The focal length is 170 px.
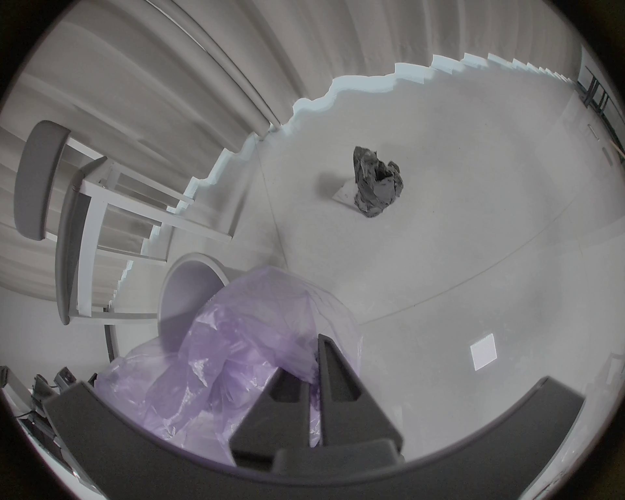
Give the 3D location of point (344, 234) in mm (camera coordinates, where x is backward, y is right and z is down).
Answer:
(-374, 72, -36)

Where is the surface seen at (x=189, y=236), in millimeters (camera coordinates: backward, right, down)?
(-613, -519, -56)

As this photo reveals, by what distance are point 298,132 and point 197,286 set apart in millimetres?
548

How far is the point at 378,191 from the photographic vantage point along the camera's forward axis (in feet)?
0.688

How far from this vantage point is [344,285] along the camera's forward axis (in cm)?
35.1

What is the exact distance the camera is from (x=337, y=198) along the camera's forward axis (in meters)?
0.373

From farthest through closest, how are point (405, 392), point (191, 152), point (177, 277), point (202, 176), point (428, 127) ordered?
point (202, 176) > point (191, 152) > point (428, 127) > point (405, 392) > point (177, 277)

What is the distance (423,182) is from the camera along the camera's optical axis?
12.83 inches

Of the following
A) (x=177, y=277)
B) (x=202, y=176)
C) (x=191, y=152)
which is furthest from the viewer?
(x=202, y=176)

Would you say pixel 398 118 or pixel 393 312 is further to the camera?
pixel 398 118

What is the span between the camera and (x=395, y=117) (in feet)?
1.255

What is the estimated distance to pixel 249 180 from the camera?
1.759ft

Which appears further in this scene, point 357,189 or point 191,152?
point 191,152

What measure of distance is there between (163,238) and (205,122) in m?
0.668

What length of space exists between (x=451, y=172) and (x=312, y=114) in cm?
48.8

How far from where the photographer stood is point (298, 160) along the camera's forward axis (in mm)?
473

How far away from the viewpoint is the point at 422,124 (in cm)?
34.7

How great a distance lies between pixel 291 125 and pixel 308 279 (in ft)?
1.783

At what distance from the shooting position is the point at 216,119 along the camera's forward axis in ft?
1.405

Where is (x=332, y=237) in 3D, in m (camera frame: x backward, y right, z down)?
(-0.384, 0.046, -0.030)

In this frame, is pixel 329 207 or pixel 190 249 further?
pixel 190 249

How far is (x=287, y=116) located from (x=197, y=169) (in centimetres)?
41.2

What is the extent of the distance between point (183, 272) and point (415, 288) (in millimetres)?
414
